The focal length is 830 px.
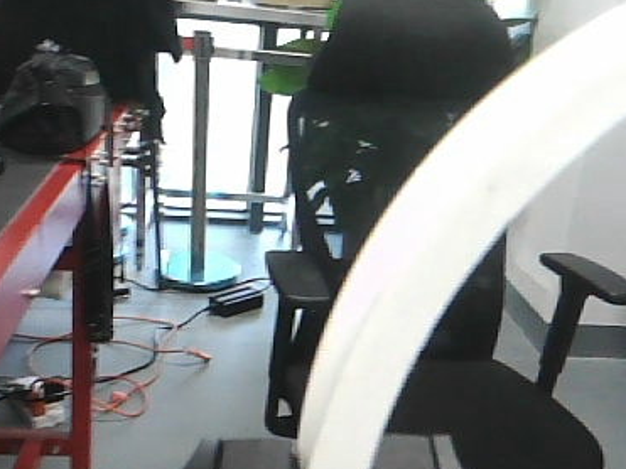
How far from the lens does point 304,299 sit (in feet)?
4.182

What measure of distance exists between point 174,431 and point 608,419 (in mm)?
1156

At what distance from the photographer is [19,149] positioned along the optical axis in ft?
4.850

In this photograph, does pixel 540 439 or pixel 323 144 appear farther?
pixel 323 144

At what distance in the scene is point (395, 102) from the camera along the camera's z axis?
1.610 metres

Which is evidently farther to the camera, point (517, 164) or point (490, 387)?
point (490, 387)

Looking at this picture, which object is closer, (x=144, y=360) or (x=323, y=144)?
(x=323, y=144)

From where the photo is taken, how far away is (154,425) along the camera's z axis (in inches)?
79.28

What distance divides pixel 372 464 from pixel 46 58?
1.524 meters

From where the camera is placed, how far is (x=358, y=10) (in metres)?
1.558

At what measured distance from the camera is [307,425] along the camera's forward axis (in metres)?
0.097

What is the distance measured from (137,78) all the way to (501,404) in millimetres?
1111

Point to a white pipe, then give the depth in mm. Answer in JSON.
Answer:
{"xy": [598, 75], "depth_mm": 83}

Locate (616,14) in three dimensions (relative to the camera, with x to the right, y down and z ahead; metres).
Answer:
(0.032, -0.023, 0.089)

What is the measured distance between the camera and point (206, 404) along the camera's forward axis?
212.8 cm

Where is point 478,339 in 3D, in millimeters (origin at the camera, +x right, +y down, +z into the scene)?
(339, 217, 1716)

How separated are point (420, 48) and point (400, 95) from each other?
0.095 m

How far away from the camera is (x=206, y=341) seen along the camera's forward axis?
2457 mm
